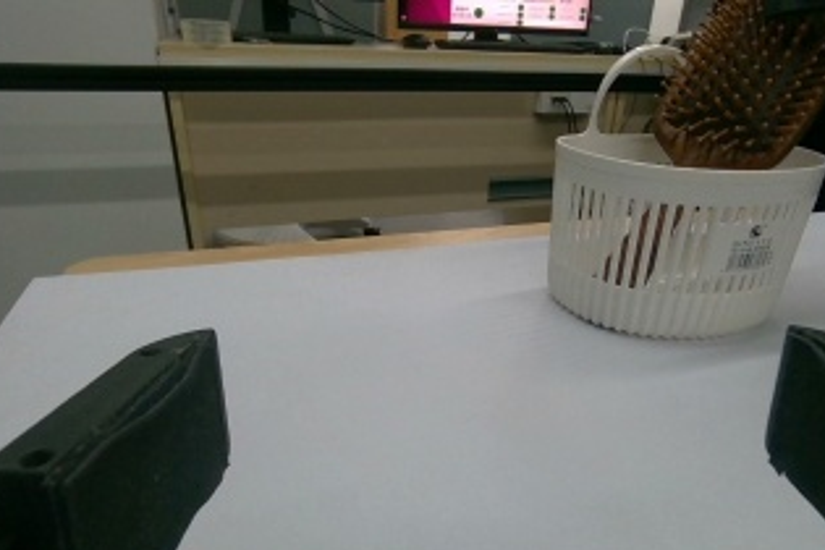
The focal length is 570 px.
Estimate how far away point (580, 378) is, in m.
0.29
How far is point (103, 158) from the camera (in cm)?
123.0
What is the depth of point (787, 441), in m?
0.09
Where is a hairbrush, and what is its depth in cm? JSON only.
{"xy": [771, 53], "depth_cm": 30.8}
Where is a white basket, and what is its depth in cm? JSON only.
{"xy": [677, 239], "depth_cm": 30.3}
